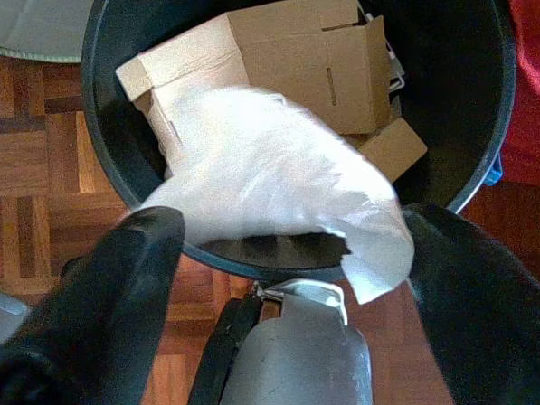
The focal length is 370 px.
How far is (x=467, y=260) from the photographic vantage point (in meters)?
0.069

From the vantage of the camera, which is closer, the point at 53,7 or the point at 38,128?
the point at 53,7

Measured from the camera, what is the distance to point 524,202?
0.554 metres

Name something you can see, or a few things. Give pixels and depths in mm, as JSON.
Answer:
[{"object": "black bin", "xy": [112, 155], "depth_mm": 263}, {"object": "cardboard box", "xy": [284, 56], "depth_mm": 361}]

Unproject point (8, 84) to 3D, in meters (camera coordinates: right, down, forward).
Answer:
(-0.425, -0.192, 0.595)

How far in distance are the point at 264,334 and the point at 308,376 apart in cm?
4.3

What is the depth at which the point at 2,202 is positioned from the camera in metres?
0.604

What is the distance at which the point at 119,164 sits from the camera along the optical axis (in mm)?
267

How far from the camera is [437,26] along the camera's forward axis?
0.301m

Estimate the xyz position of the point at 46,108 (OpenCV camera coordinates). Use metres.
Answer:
(-0.362, -0.153, 0.593)

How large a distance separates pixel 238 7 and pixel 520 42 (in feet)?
0.824

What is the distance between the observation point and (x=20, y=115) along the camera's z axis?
1.958 ft

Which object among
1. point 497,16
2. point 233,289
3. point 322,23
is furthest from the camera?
point 233,289

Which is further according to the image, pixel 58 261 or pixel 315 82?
pixel 58 261

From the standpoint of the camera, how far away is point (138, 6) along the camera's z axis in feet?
0.967

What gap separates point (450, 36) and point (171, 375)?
59.6 centimetres

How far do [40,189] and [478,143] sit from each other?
62.5 centimetres

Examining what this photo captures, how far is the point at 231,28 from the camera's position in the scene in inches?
14.22
